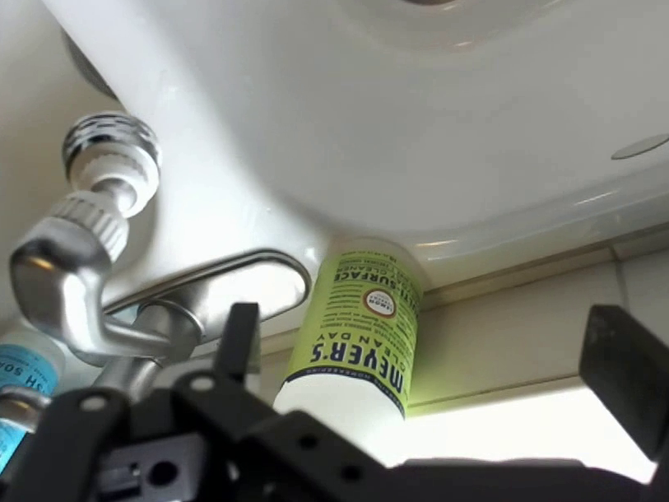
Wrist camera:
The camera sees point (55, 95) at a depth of 38.6 cm.
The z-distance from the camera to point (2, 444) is 45.6 cm.
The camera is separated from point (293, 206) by 38.7 cm.
